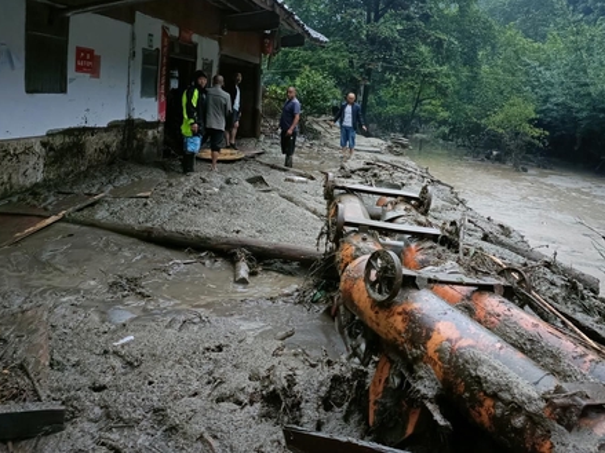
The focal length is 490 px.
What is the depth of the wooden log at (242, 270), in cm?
475.8
